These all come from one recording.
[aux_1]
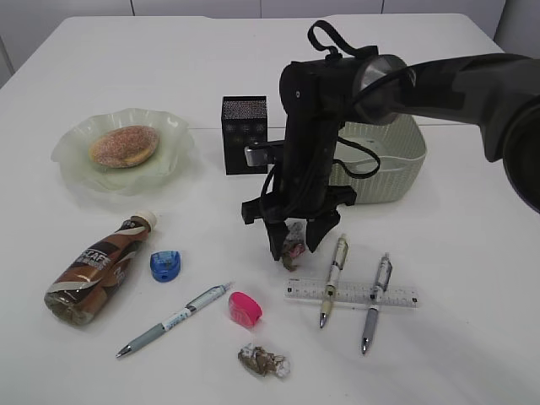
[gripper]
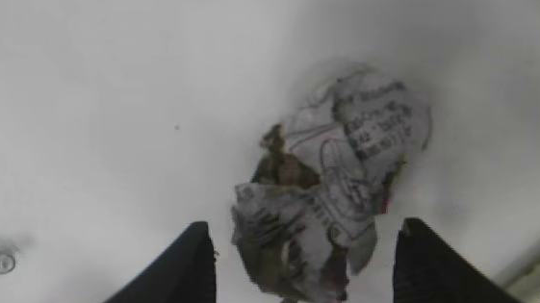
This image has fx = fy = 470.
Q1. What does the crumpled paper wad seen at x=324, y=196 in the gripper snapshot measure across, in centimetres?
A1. 3

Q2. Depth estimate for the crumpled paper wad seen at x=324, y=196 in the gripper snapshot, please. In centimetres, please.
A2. 11

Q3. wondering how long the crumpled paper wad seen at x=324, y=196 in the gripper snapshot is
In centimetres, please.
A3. 6

